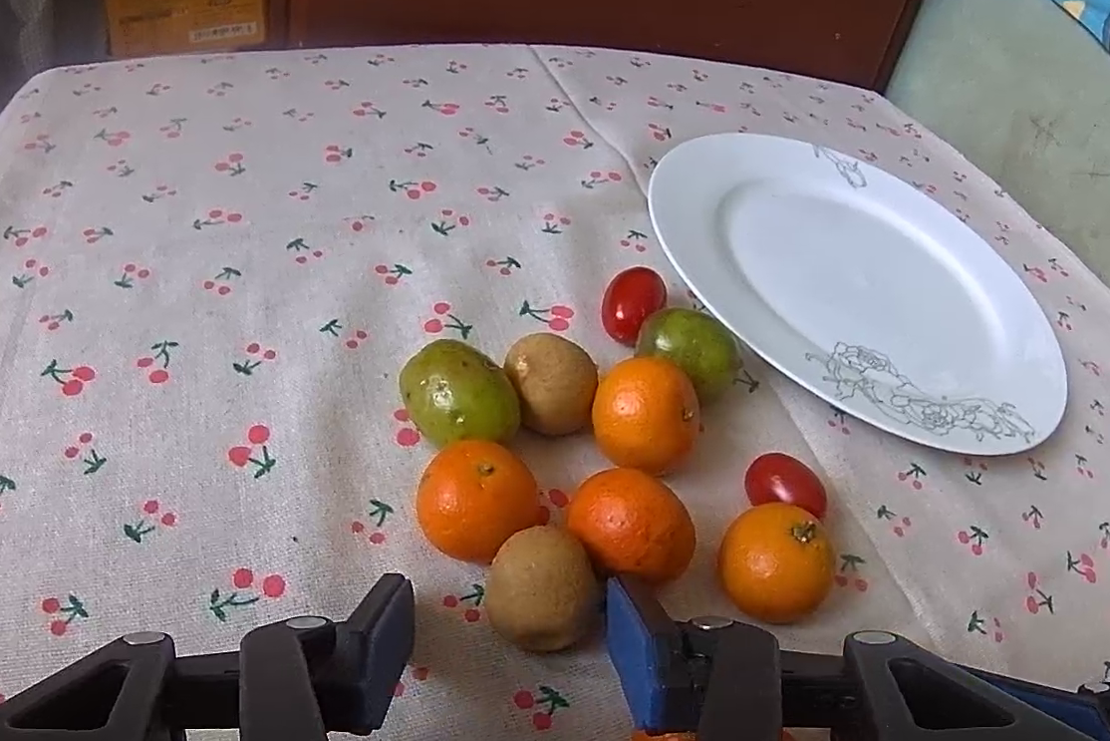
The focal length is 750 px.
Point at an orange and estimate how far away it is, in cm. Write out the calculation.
Position in the image: (477, 498)
Edge pixels: (425, 537), (521, 462)
Apparent size = √((521 − 425)² + (537 − 462)²) = 122 px
True size ≈ 2.8 cm
Depth = focal length × true size / apparent size = 750 × 2.8 / 122 = 17.2 cm
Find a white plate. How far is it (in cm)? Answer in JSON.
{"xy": [832, 268], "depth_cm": 29.3}
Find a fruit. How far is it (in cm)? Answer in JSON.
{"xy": [776, 556], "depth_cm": 16.9}
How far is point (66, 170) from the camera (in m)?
0.262
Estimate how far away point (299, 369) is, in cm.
21.2
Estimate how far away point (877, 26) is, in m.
0.455
